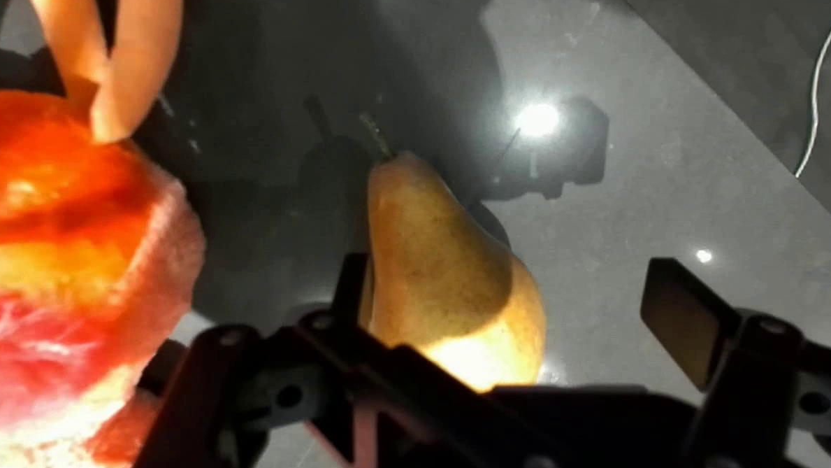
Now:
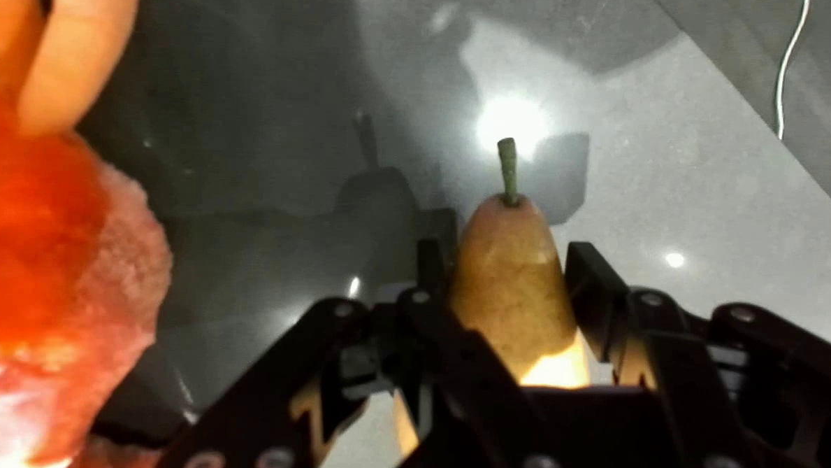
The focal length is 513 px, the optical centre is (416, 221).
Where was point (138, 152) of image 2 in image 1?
[178, 153]
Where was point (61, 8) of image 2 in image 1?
[121, 42]
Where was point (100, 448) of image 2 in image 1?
[145, 398]
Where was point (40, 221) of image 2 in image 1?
[106, 212]
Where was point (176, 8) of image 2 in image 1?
[211, 33]
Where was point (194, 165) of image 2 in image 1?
[224, 165]
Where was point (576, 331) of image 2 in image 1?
moved
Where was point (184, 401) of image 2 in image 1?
hidden
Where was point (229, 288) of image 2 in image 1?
[252, 269]
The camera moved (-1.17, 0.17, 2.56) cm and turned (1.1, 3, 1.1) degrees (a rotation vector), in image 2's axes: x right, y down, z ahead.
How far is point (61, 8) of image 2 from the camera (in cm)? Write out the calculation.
Match in image 1: (121, 42)
Lens distortion: small
With the camera's turn undone = (121, 42) rotated by (-1.1, -3, -1.1) degrees = (83, 53)
Disparity in y = 53 - 8 = 45 px
Pixels from centre = 53 - 221 = -168 px
Depth = (focal length * move down - pixels from centre * move ahead) / disparity = (513 * 0.17 - (-168) * 2.56) / 45 = (87.21 - (-430.08)) / 45 = 517.29 / 45 = 11.5 cm
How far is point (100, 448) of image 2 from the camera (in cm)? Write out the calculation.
Match in image 1: (145, 398)
Lens distortion: small
With the camera's turn undone = (145, 398) rotated by (-1.1, -3, -1.1) degrees = (111, 420)
Disparity in y = 420 - 448 = -28 px
Pixels from centre = 420 - 221 = 199 px
Depth = (focal length * move down - pixels from centre * move ahead) / disparity = (513 * 0.17 - 199 * 2.56) / (-28) = (87.21 - 509.44) / (-28) = -422.23 / (-28) = 15.1 cm
